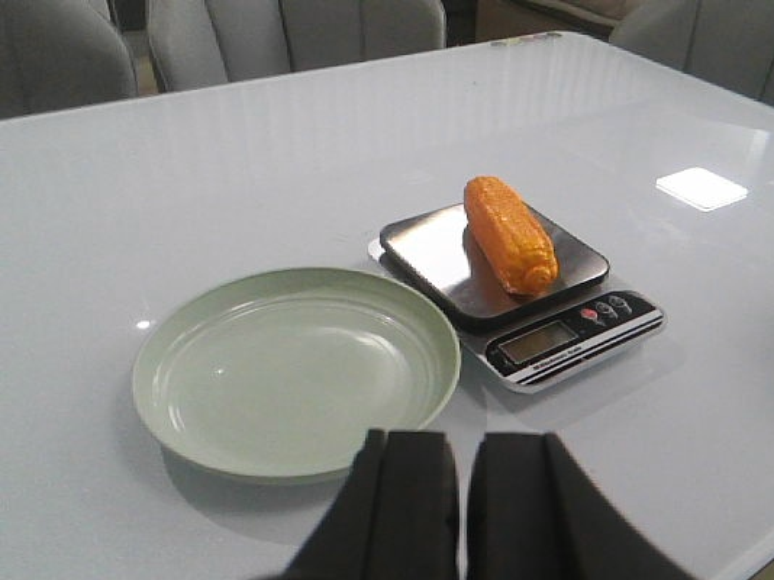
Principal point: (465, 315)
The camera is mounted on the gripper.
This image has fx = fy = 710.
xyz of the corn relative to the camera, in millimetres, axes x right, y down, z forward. (31, -55, 483)
